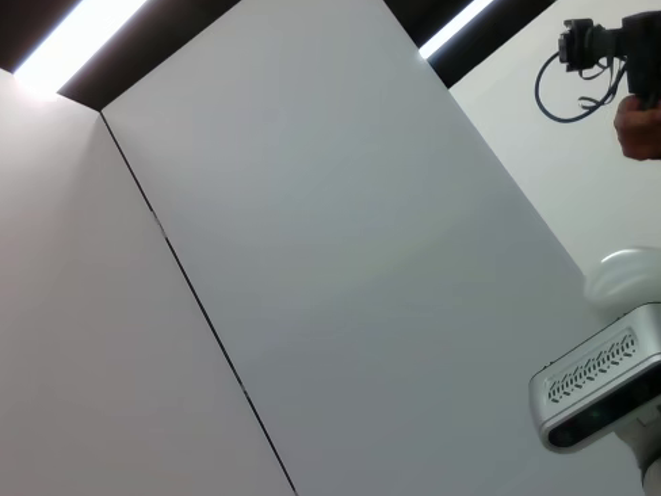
> Need the farther of the spot at pixel (320, 220) and the spot at pixel (180, 453) from the camera.
The spot at pixel (320, 220).
> I'd like the distance from the camera to the spot at pixel (271, 31).
1.091 m.
> In the actual world, the spot at pixel (450, 454) is how far from the spot at pixel (329, 38)?
0.537 m.
> Tell me the distance between the camera and the spot at pixel (329, 38).
1.062 m.
> does the camera sit more than 2 m from the spot at pixel (477, 41)
Answer yes or no.
Yes.
> Estimate the distance between the camera and the spot at pixel (450, 454).
0.892 m.
